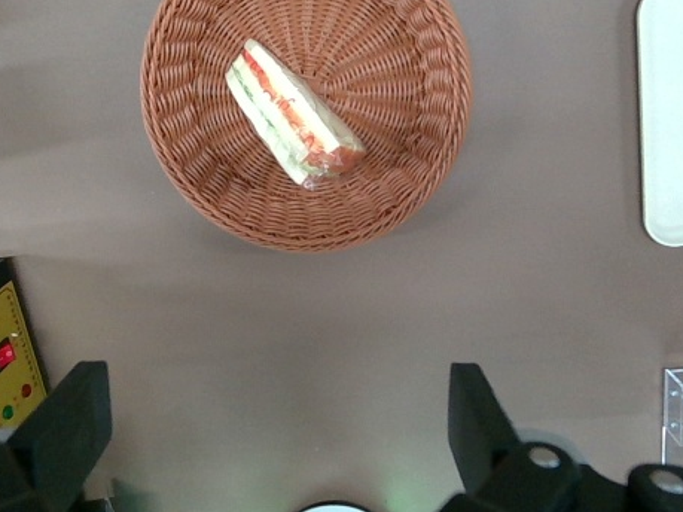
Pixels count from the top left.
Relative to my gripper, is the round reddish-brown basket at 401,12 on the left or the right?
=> Right.
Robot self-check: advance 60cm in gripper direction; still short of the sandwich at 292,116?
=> No.
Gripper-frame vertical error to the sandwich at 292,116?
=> 5.7cm up.
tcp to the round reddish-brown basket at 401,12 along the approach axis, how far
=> 38.6cm.
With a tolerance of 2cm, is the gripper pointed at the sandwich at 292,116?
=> No.
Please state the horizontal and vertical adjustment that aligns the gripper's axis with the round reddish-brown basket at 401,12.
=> 8.1cm right; 14.7cm up.
